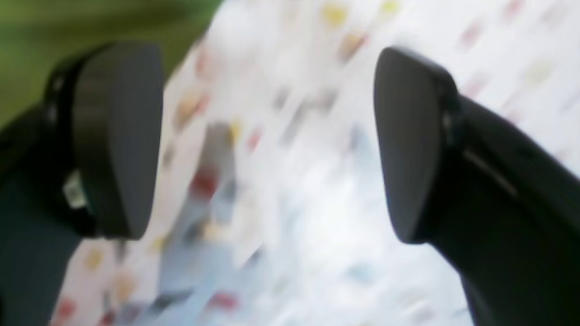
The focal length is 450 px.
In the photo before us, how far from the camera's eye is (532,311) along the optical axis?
0.233 ft

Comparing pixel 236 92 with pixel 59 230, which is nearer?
pixel 59 230

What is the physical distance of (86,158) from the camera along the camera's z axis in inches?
3.14

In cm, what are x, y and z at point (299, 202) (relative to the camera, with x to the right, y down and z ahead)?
(0.4, 1.8, 20.9)

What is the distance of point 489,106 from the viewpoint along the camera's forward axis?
0.210 metres

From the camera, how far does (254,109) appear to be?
203mm

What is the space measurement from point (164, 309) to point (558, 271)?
183 mm

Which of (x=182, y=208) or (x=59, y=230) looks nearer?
(x=59, y=230)

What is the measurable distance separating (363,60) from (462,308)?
4.82 inches

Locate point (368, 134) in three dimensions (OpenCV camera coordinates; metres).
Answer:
(0.035, -0.013, 0.208)

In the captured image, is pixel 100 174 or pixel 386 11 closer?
pixel 100 174

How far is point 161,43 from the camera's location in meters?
0.197

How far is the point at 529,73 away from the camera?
209 millimetres

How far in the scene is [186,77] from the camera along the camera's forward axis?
200 mm

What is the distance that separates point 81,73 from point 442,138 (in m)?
0.067

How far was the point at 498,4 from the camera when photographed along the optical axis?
0.205 m

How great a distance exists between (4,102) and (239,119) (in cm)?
10.8

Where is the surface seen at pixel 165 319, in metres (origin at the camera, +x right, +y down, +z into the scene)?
(-0.058, 0.072, 0.214)

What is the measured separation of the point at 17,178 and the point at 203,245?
0.143 metres

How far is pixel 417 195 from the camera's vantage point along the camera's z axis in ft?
0.302

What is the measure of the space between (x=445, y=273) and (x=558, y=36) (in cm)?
12.0
